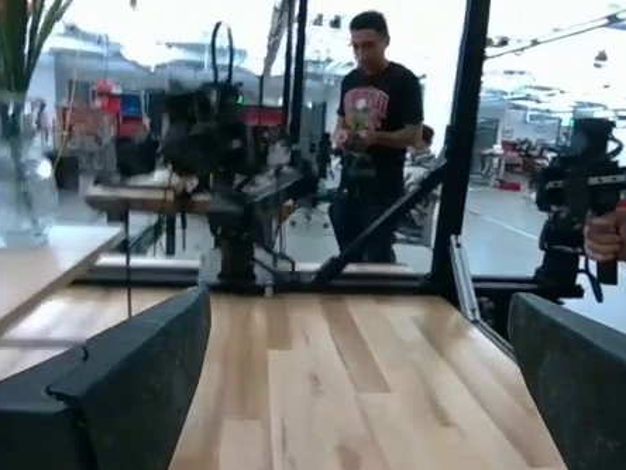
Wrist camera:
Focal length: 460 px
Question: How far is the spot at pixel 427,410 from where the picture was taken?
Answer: 46.4 centimeters

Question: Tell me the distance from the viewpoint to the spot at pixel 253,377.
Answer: 51.1 centimeters

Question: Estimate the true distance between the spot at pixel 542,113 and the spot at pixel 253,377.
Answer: 441.1 centimeters

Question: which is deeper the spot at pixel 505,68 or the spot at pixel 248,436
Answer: the spot at pixel 505,68

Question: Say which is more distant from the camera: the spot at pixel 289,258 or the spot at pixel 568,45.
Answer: the spot at pixel 568,45

